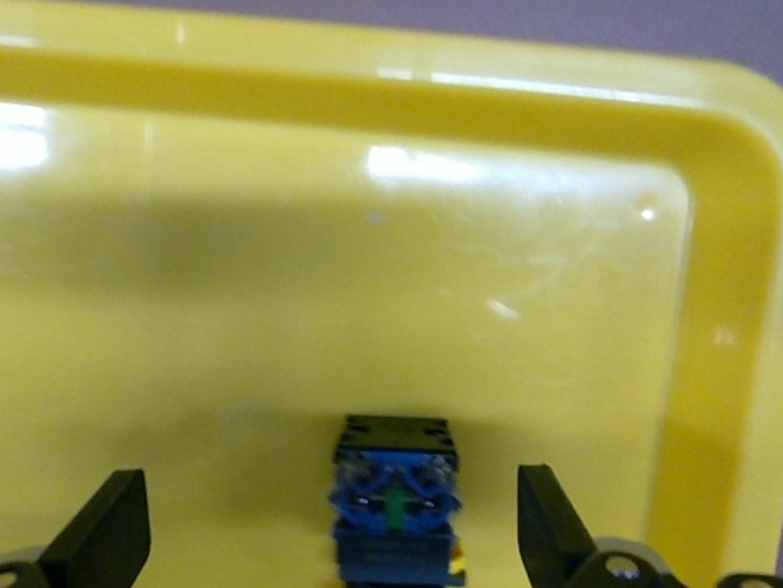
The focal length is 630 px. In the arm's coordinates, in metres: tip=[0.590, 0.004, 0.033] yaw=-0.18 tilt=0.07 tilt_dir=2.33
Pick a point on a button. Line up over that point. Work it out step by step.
Button: at (398, 500)
Going straight down, the gripper lands at: (337, 466)
Error right in the picture ≈ 0.017 m
Error up in the picture ≈ -0.008 m
Picture right, in the arm's axes = (cos(yaw), sin(yaw)) = (cos(-0.18), sin(-0.18)) = (0.984, -0.179)
Picture up, in the arm's axes = (-sin(yaw), cos(yaw)) = (0.179, 0.984)
Move = error right × picture right + error up × picture up = 0.017 × (0.984, -0.179) + (-0.008) × (0.179, 0.984) = (0.015, -0.011) m
Target = tip + move = (0.590, 0.004) + (0.015, -0.011) = (0.605, -0.007) m
Distance to move = √(0.015² + (-0.011)²) = 0.019 m
Lined up before moving (within 0.02 m)? 0.019 < 0.02, so yes
